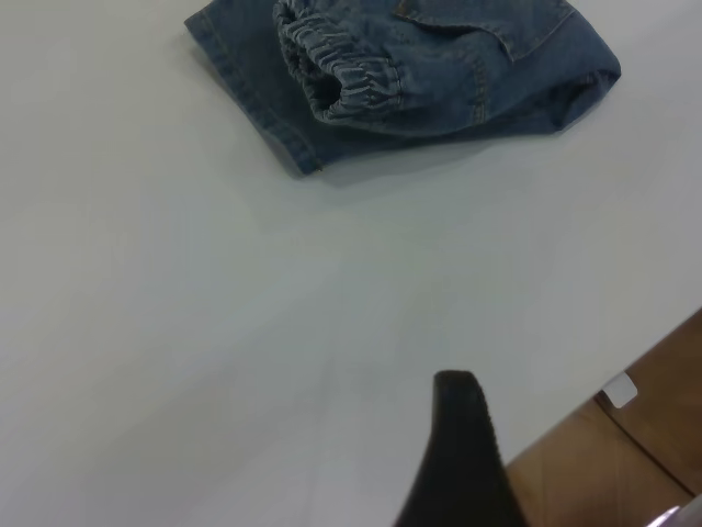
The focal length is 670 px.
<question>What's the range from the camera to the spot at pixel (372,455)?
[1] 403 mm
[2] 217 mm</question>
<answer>1</answer>
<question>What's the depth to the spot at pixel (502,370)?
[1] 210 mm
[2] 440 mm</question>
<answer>2</answer>
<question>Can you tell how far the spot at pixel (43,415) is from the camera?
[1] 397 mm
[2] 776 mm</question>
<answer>1</answer>
